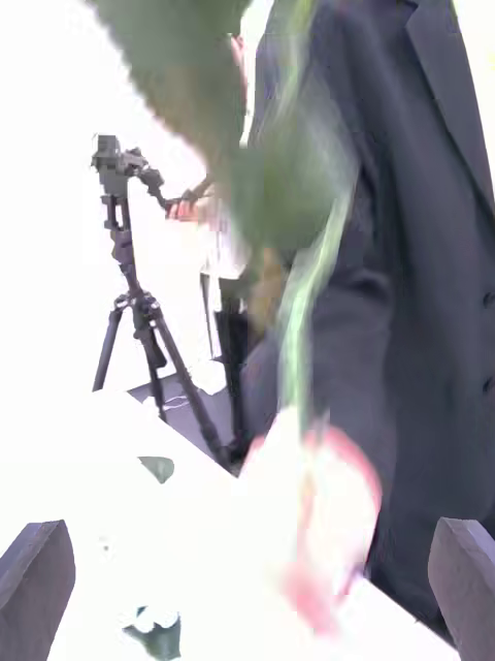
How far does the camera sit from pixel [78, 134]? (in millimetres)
Estimated at 1946 mm.
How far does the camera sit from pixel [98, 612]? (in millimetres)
Estimated at 520 mm.
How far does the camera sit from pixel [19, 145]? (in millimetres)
Estimated at 1835 mm.
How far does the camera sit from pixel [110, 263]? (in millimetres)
Estimated at 2263 mm.
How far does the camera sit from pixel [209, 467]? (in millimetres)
Estimated at 773 mm.
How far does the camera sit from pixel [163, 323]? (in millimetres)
Estimated at 1247 mm.
